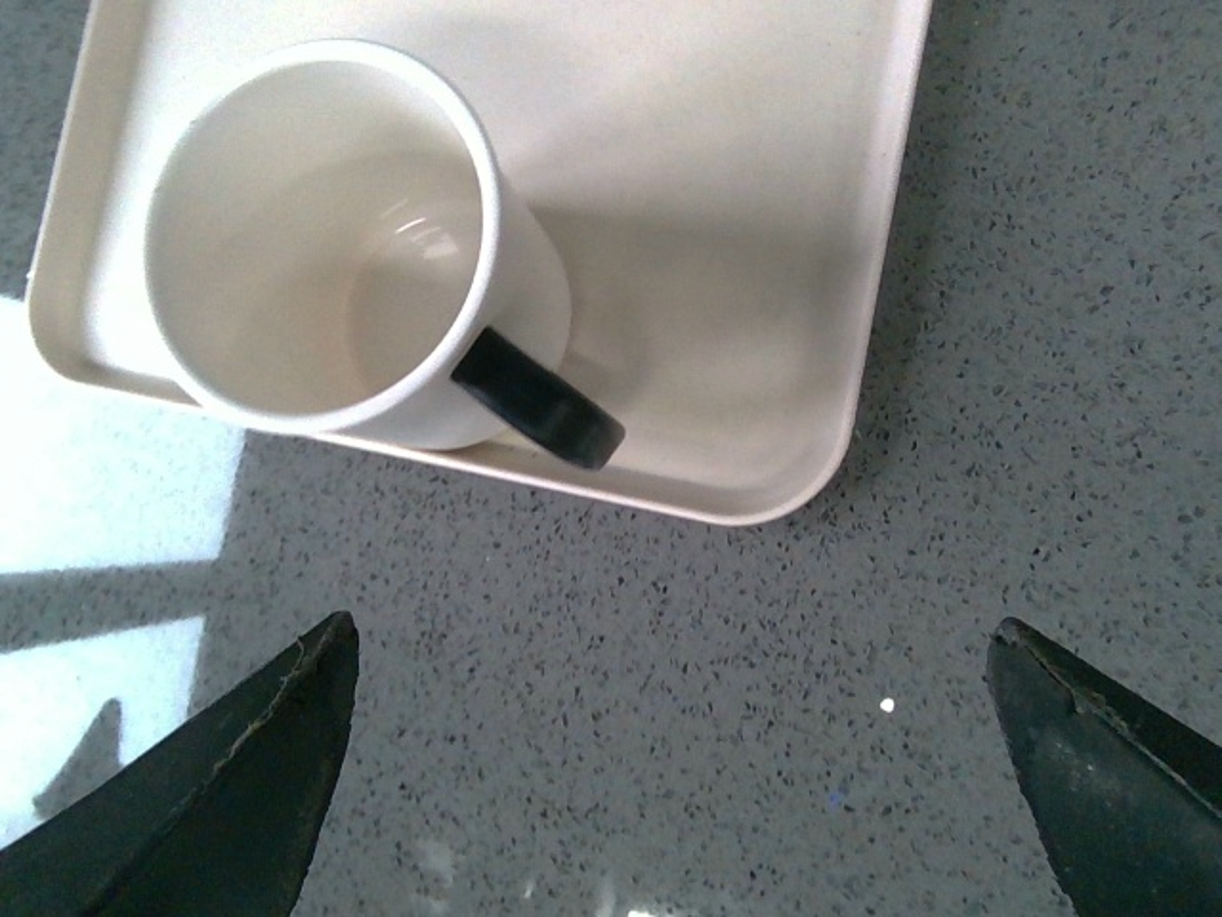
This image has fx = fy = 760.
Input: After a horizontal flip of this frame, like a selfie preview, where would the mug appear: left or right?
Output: right
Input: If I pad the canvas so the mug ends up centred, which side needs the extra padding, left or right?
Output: left
